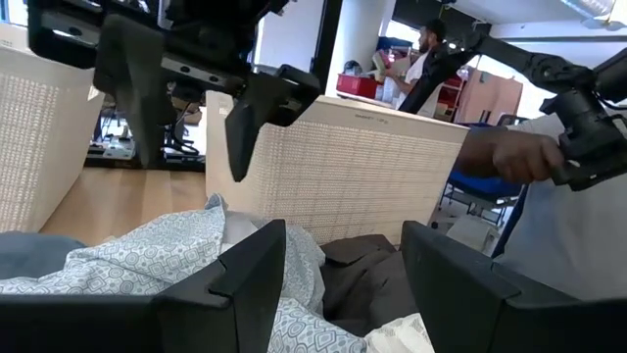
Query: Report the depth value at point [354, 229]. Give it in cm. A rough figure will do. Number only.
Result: 47
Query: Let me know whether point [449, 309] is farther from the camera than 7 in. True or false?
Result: False.
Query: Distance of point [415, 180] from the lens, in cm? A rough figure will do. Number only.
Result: 48
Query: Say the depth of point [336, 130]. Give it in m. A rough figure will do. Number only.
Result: 0.38
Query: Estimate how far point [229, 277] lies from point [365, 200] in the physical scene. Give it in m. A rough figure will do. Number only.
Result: 0.40
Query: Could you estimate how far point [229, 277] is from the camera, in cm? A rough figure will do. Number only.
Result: 7
